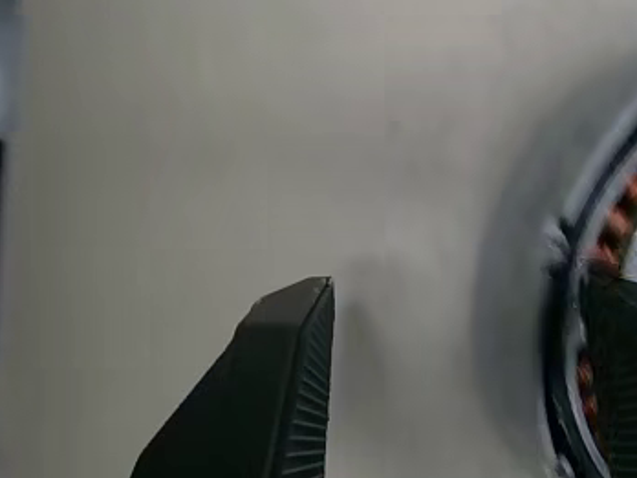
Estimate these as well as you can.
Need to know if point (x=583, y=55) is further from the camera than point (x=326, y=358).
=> yes
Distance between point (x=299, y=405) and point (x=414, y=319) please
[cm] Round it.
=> 5cm
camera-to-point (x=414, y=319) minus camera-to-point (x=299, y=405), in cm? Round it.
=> 5cm
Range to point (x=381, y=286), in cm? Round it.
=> 12cm
